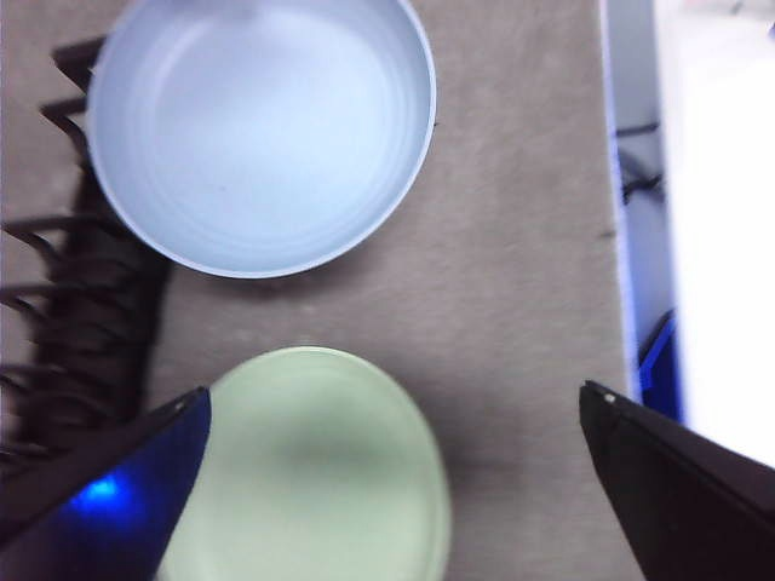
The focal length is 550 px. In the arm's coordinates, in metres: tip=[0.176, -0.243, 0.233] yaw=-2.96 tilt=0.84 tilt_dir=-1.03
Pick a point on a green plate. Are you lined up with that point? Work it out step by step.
Green plate: pixel (321, 484)
Going straight down, the gripper lands at: (539, 478)
Gap right in the image ≈ -0.141 m
Gap up in the image ≈ 0.001 m
Image right, in the arm's axes = (cos(yaw), sin(yaw)) = (cos(-2.96), sin(-2.96)) = (-0.984, -0.181)
Image up, in the arm's axes = (-sin(yaw), cos(yaw)) = (0.181, -0.984)
Move = gap right · image right + gap up · image up = -0.141 · (-0.984, -0.181) + 0.001 · (0.181, -0.984) = (0.139, 0.025) m
Target = tip + move = (0.176, -0.243) + (0.139, 0.025) = (0.315, -0.218) m
Length of the move = √(0.139² + 0.025²) = 0.141 m
Lined up (within 0.02 m)? 0.141 ≥ 0.02, so no
